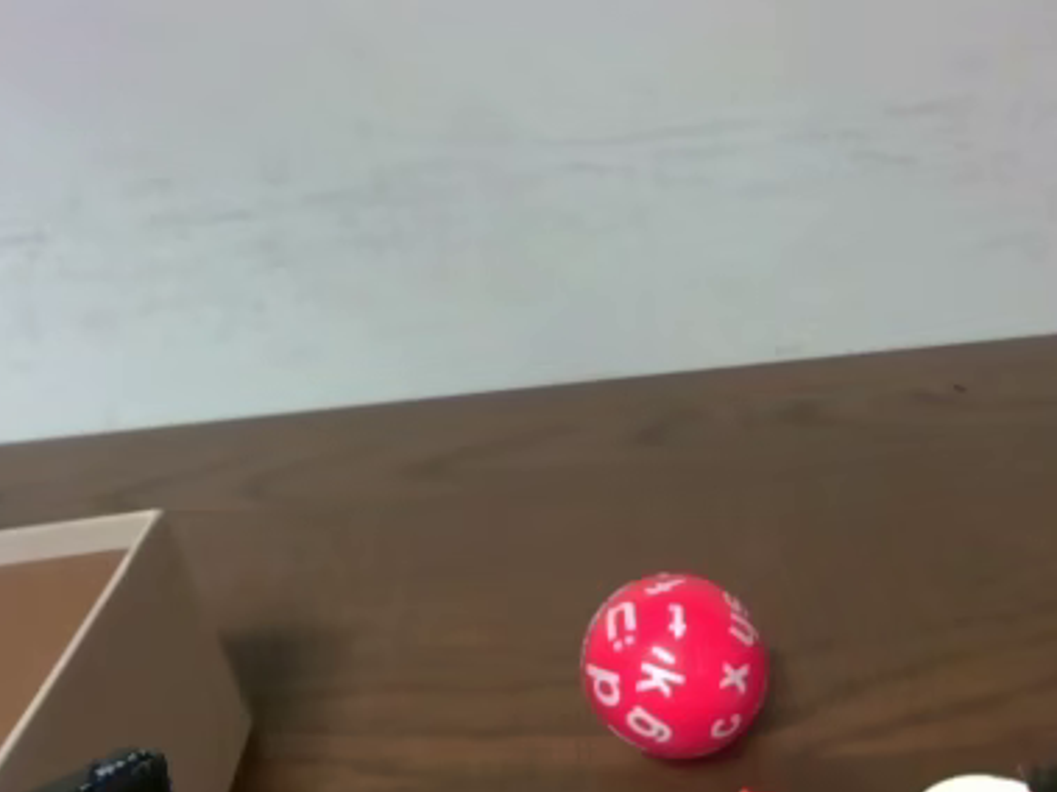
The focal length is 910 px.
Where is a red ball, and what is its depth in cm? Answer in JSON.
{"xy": [673, 651], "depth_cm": 28.4}
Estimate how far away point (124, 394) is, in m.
0.630
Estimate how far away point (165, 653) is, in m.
0.297
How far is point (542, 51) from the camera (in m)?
0.513
